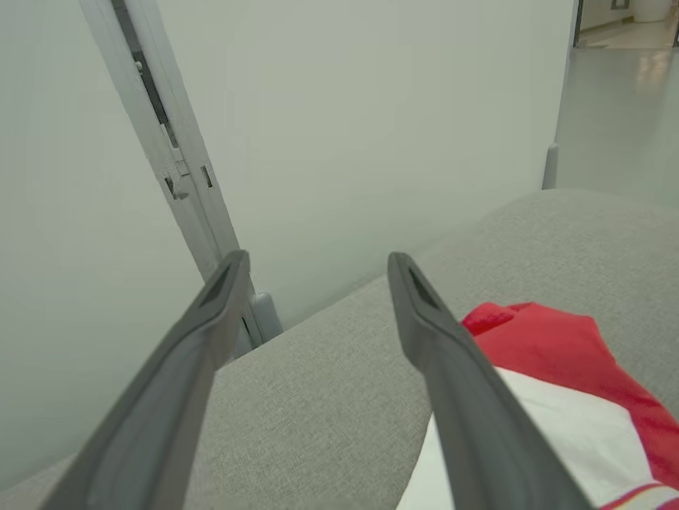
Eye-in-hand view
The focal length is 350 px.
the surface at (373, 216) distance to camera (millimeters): 740
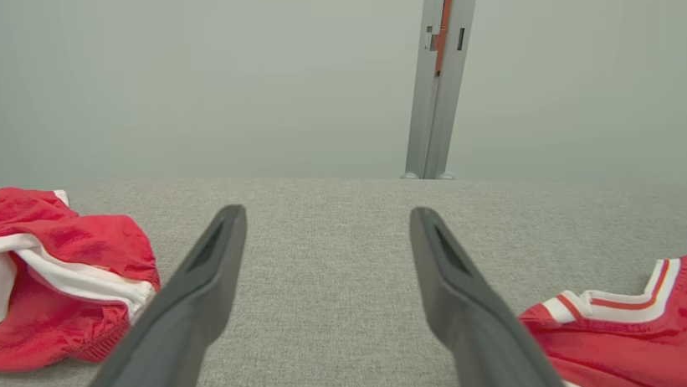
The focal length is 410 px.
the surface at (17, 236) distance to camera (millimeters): 205
